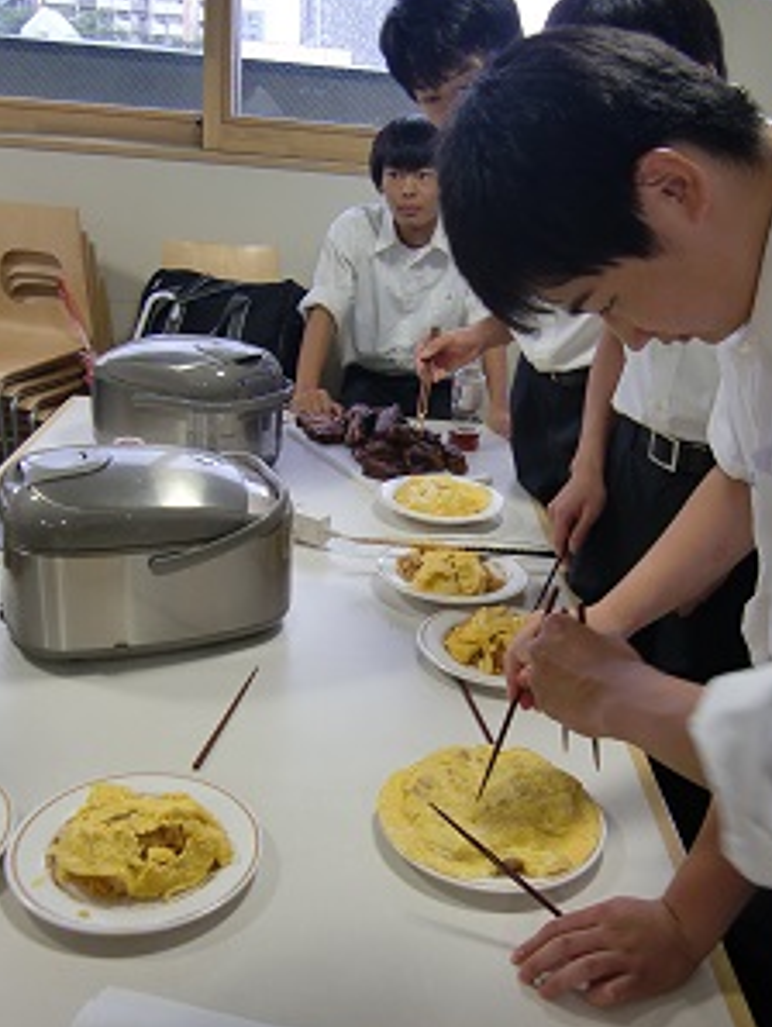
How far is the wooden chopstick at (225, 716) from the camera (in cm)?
123.7
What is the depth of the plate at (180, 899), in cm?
99.0
